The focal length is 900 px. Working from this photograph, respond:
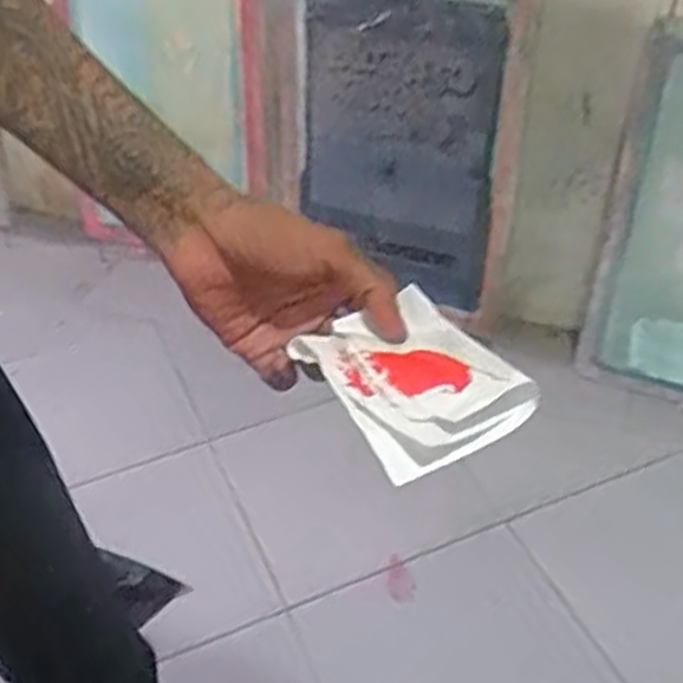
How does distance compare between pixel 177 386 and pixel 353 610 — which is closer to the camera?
pixel 353 610

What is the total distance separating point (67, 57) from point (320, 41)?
120.8 cm

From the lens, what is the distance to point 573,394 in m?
1.621

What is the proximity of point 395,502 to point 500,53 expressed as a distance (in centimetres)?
75.9

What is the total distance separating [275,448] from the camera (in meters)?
1.629

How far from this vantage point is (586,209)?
159.8cm

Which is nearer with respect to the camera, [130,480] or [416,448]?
[416,448]

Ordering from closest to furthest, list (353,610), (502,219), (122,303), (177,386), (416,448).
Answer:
(416,448) → (353,610) → (502,219) → (177,386) → (122,303)

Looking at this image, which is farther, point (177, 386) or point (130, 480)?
point (177, 386)

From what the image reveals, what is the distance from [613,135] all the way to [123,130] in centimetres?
122.4

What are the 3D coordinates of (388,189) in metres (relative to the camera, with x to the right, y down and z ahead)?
(0.086, -0.279, 1.663)

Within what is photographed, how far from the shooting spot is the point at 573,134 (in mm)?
1563

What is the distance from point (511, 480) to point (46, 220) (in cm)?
129.0

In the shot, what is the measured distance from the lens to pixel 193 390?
177.9 cm

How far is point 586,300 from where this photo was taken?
1632 mm

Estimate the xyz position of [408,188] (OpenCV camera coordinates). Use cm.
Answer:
(12.1, -27.7, 163.8)

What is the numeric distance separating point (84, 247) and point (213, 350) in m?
0.488

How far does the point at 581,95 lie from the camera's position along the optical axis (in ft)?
4.979

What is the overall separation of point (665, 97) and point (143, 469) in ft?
3.472

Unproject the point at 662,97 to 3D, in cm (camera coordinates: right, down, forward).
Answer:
(50.3, -38.2, 141.8)

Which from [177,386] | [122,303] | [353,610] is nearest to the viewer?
[353,610]

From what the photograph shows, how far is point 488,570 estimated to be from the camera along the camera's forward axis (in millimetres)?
1452

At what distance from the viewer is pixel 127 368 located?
182.9cm
